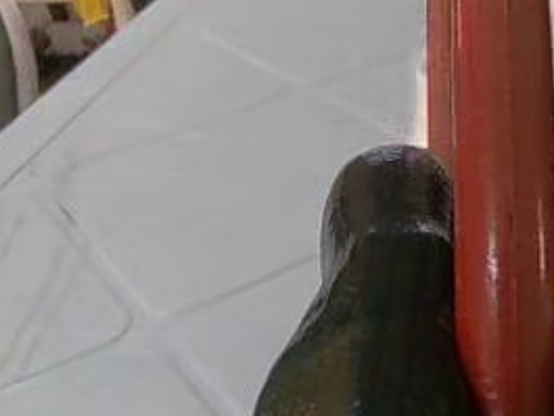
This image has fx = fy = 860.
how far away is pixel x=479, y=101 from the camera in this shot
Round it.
Pixel x=479, y=101 sits about 7 centimetres away.
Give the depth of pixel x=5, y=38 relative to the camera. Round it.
Looks like 71 centimetres.
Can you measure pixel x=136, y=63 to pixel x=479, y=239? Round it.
Around 37 centimetres, point to point.
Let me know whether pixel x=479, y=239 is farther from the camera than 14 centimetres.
Nope.
